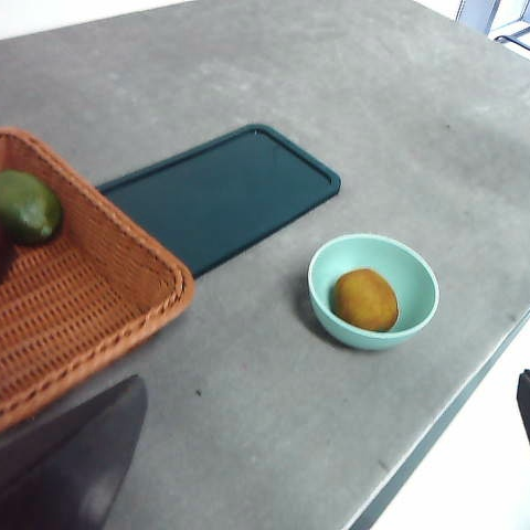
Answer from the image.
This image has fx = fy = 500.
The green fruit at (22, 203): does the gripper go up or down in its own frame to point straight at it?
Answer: down
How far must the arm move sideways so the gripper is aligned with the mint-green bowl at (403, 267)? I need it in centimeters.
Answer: right 6.7
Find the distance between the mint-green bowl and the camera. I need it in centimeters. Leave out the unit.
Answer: 49.3
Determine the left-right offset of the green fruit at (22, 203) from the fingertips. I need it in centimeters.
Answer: left 27.1
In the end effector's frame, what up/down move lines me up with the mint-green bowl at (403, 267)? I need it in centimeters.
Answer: down 10.4
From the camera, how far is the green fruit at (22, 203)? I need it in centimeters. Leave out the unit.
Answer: 43.6
